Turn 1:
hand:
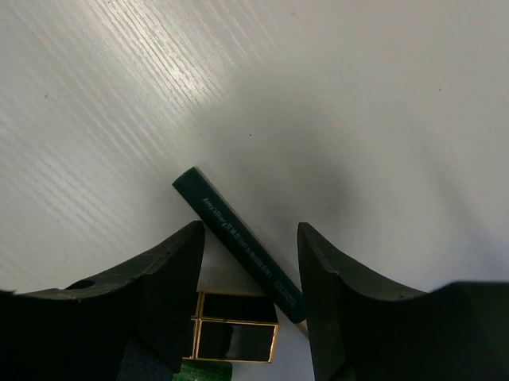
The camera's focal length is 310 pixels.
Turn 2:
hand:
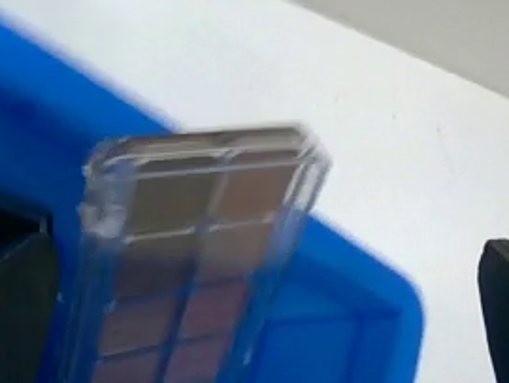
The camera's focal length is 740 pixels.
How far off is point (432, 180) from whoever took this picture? roughly 35.9 centimetres
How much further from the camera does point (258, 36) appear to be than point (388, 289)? roughly 9.6 centimetres
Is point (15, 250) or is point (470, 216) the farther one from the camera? point (470, 216)
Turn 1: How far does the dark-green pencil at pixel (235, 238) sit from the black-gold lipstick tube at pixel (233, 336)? roughly 4.5 centimetres
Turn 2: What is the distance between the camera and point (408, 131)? roughly 35.5 centimetres
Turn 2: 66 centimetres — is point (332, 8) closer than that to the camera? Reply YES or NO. YES
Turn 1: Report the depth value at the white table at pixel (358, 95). roughly 14.2 centimetres
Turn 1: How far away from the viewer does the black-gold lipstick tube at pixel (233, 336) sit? roughly 14.1 centimetres
